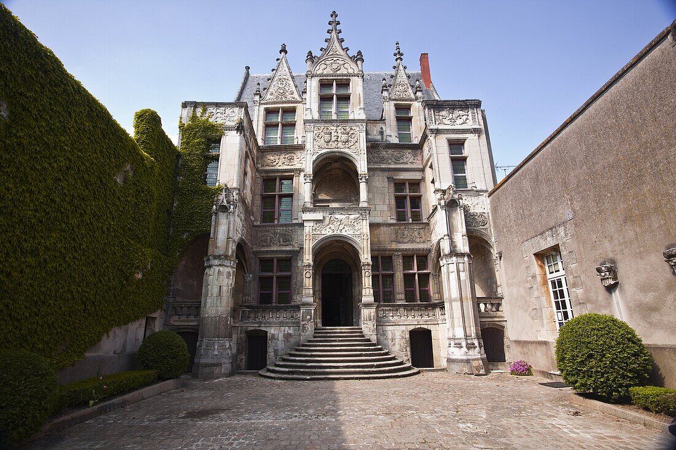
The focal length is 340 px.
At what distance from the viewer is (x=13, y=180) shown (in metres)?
6.73

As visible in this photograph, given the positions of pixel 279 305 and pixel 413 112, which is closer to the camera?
pixel 279 305

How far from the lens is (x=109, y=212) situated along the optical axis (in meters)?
9.57

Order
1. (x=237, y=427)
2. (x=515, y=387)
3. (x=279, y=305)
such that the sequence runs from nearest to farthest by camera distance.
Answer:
(x=237, y=427)
(x=515, y=387)
(x=279, y=305)

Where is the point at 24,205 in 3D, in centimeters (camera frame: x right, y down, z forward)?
(-645, -39, 695)

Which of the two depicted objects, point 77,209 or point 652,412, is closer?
point 652,412

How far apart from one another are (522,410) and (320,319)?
9584 mm

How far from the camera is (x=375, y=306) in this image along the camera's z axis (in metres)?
13.3

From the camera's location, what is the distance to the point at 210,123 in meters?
15.1

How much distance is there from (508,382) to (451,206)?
6.70 meters

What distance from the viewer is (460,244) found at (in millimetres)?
13281

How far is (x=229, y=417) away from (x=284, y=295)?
31.4 ft

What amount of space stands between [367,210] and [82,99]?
33.3 feet

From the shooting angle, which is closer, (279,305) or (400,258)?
(279,305)

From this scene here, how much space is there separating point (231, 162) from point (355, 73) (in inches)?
317

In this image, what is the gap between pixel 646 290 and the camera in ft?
22.9

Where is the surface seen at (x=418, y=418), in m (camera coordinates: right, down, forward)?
(1.42, 3.44, 6.00)

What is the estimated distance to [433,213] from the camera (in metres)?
15.2

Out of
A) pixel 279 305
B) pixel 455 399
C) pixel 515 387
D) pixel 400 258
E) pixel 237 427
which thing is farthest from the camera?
pixel 400 258

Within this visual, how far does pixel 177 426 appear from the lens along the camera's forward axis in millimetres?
5707

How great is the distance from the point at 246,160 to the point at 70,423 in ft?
38.3

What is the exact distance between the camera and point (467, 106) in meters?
16.5

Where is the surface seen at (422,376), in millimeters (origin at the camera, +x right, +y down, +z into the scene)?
(2812, 5031, 11234)
